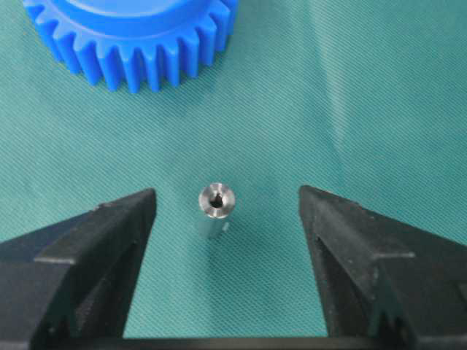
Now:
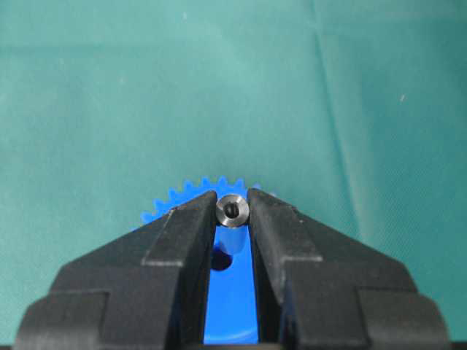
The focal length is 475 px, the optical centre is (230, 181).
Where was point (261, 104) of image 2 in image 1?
out of view
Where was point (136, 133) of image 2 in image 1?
out of view
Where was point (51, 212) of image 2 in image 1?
out of view
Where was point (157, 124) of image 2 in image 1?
out of view
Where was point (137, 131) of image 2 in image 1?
out of view
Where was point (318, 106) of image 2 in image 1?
out of view
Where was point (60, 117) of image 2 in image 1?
out of view
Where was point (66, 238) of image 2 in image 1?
out of view
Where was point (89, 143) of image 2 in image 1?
out of view
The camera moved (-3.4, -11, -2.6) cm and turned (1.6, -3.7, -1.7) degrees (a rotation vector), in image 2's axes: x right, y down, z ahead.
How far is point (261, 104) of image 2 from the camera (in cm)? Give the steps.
Match in image 1: out of view, so can't triangulate
Depth by eye ≈ 23.8 cm
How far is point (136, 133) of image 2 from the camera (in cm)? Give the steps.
Match in image 1: out of view, so can't triangulate
Depth by eye ≈ 23.2 cm
